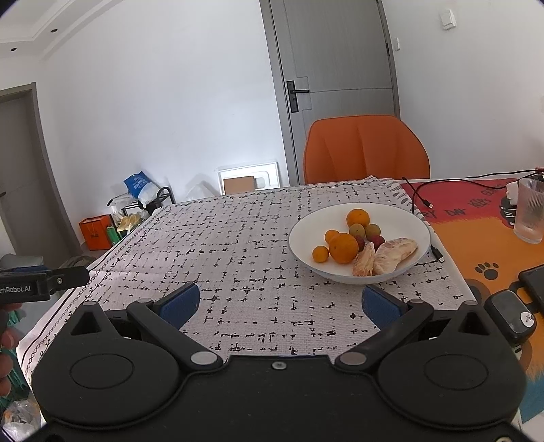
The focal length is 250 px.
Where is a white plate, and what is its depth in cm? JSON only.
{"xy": [397, 223], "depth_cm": 37.9}
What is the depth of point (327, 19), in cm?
134.0
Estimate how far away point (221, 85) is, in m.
1.632
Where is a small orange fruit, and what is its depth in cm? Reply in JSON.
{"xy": [342, 246], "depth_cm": 33.2}
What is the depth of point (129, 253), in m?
0.473
